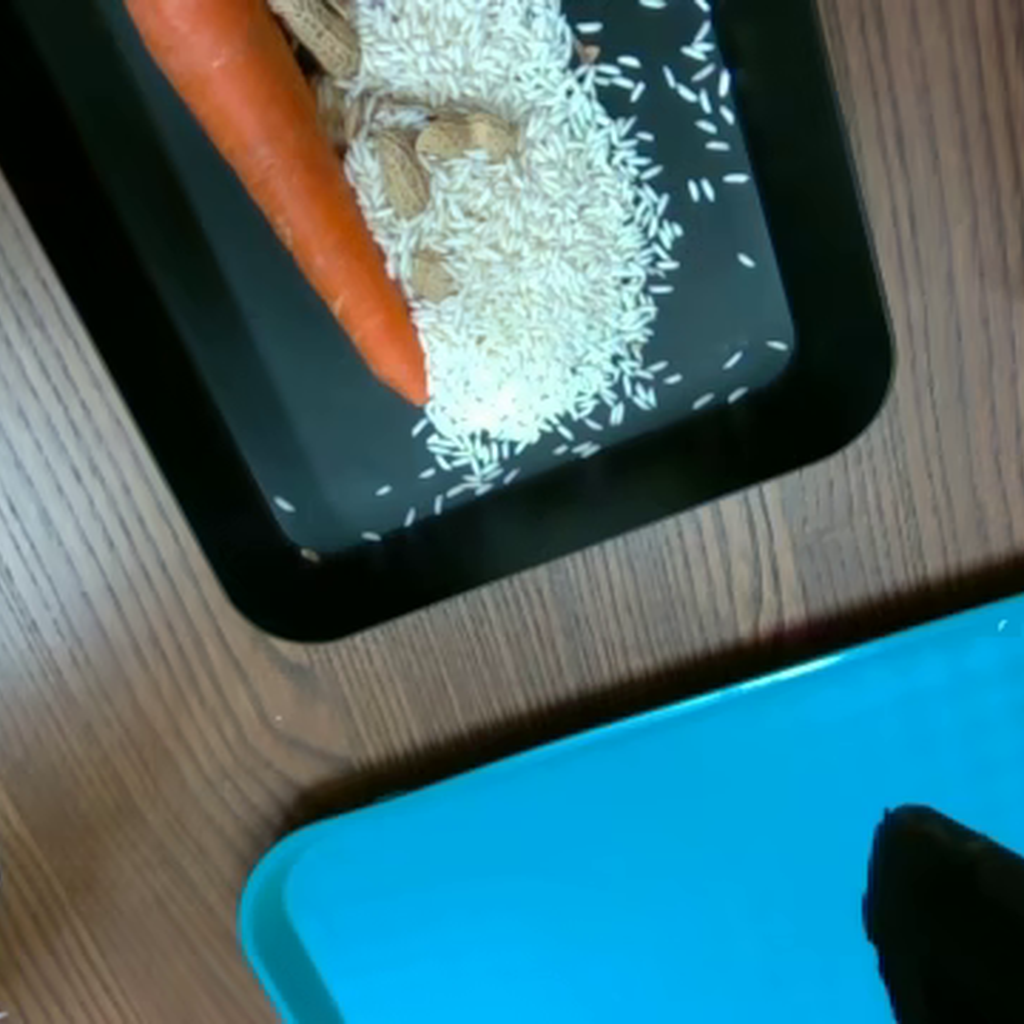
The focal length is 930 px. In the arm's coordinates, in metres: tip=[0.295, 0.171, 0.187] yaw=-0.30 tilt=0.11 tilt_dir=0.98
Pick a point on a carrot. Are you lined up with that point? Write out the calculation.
Carrot: at (217, 44)
Going straight down, the gripper lands at: (411, 408)
Gap right in the picture ~ -0.046 m
Gap up in the picture ~ 0.095 m
Picture right, in the arm's axes = (cos(yaw), sin(yaw)) = (cos(-0.30), sin(-0.30)) = (0.955, -0.296)
Picture up, in the arm's axes = (-sin(yaw), cos(yaw)) = (0.296, 0.955)
Move = gap right * picture right + gap up * picture up = -0.046 * (0.955, -0.296) + 0.095 * (0.296, 0.955) = (-0.016, 0.104) m
New position = tip + move = (0.295, 0.171) + (-0.016, 0.104) = (0.279, 0.275) m
Distance to move = sqrt((-0.016)**2 + 0.104**2) = 0.105 m
Lined up (within 0.02 m)? 0.105 >= 0.02, so no
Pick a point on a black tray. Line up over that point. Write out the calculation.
Black tray: at (268, 416)
Going straight down, the gripper lands at: (411, 408)
Gap right in the picture ~ -0.043 m
Gap up in the picture ~ -0.003 m
Picture right, in the arm's axes = (cos(yaw), sin(yaw)) = (cos(-0.30), sin(-0.30)) = (0.955, -0.296)
Picture up, in the arm's axes = (-sin(yaw), cos(yaw)) = (0.296, 0.955)
Move = gap right * picture right + gap up * picture up = -0.043 * (0.955, -0.296) + (-0.003) * (0.296, 0.955) = (-0.042, 0.010) m
New position = tip + move = (0.295, 0.171) + (-0.042, 0.010) = (0.253, 0.181) m
Distance to move = sqrt((-0.042)**2 + 0.010**2) = 0.043 m
Lined up before moving (within 0.02 m)? 0.043 >= 0.02, so no
